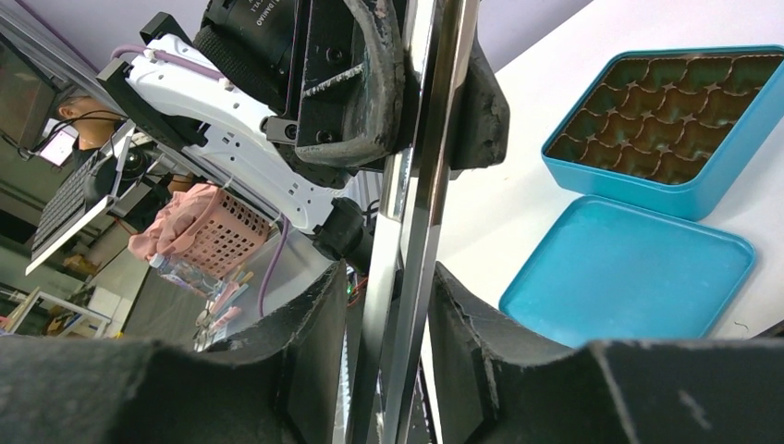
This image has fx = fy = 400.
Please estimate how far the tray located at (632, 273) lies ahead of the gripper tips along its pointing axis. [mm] 135
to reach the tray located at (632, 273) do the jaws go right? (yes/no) Yes
